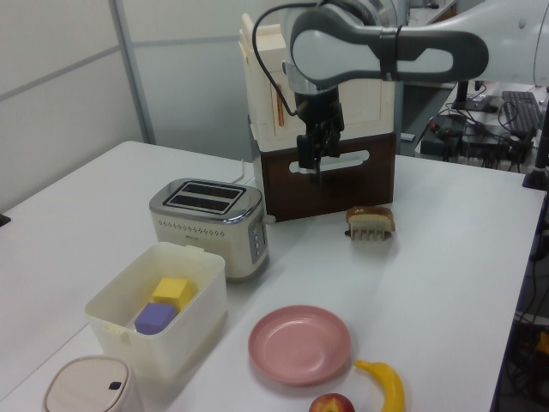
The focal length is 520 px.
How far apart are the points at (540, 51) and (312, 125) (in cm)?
38.0
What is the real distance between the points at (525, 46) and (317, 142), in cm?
38.3
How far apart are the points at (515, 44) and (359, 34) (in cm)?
18.0
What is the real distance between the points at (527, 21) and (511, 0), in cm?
3.7
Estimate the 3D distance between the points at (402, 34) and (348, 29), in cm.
7.0
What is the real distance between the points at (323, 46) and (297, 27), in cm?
5.3
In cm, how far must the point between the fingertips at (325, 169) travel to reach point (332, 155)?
4.4
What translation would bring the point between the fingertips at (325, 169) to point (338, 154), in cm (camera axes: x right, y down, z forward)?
2.7, -2.9, 2.1
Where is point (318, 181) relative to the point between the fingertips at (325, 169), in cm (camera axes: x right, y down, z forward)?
-1.6, 2.4, -4.0
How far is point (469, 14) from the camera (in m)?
0.617
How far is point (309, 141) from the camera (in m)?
0.865
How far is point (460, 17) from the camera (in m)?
0.619
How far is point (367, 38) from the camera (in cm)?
64.8
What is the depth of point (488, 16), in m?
0.603
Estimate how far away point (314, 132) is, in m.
0.886
